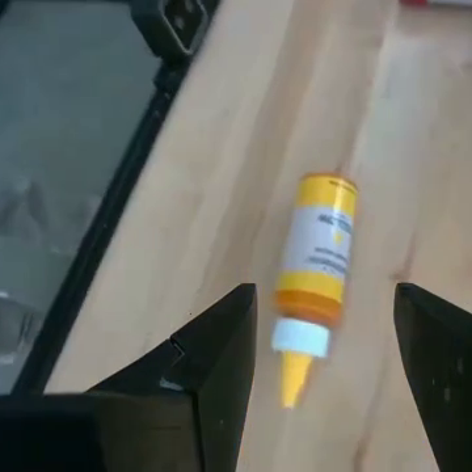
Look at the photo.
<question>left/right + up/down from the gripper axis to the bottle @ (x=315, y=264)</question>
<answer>0.1 cm left and 3.2 cm down.</answer>
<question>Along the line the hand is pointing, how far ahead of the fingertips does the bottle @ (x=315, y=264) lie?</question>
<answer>About 9.5 cm.</answer>
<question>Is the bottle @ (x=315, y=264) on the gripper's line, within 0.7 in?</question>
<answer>No.</answer>
